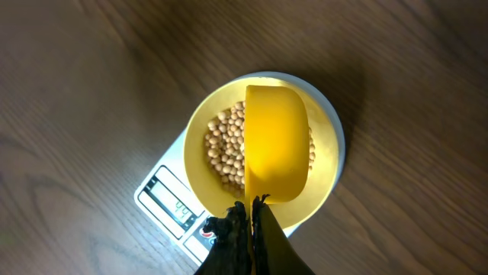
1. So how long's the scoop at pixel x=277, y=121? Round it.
6 centimetres.
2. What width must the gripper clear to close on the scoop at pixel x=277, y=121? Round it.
3 centimetres.
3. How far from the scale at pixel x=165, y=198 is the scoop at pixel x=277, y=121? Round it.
20 centimetres.
